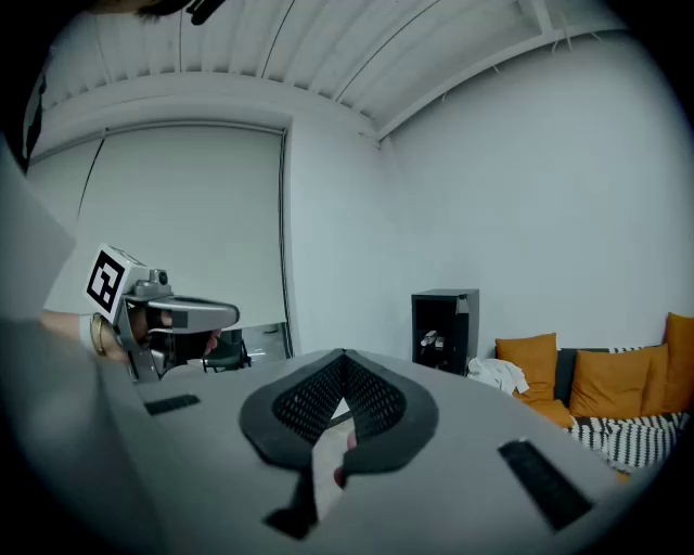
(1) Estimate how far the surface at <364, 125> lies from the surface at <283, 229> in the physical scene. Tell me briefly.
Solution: Approximately 147.1cm.
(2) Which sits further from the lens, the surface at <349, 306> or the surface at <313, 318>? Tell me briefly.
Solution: The surface at <349, 306>, by depth.
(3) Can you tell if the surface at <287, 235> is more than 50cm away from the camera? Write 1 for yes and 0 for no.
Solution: 1
